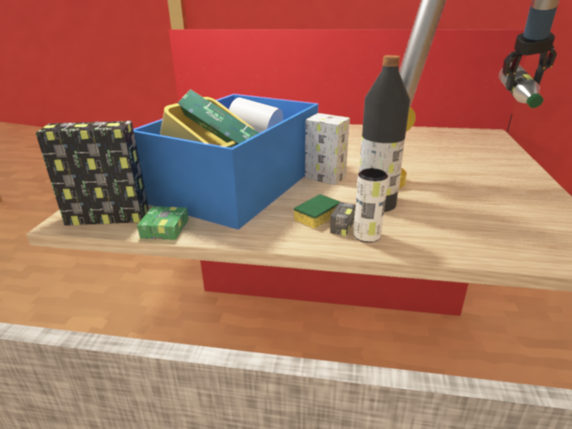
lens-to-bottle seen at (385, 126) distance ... 796 mm.
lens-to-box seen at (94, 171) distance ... 800 mm.
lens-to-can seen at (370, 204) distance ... 737 mm.
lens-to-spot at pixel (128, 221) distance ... 857 mm.
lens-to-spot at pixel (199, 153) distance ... 790 mm.
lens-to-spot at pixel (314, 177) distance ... 1035 mm.
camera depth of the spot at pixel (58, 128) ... 779 mm.
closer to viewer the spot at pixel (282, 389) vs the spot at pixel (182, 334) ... The spot at pixel (282, 389).
